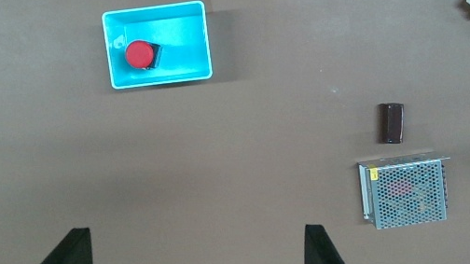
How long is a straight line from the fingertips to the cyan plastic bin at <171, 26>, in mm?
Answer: I estimate 445 mm.
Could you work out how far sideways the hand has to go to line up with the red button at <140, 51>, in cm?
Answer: That's 10.2 cm to the left.
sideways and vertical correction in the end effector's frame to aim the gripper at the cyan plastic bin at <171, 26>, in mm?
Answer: You'd move 72 mm to the left and 139 mm up.
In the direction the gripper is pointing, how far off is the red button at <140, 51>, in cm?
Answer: Roughly 33.5 cm ahead of the tips.
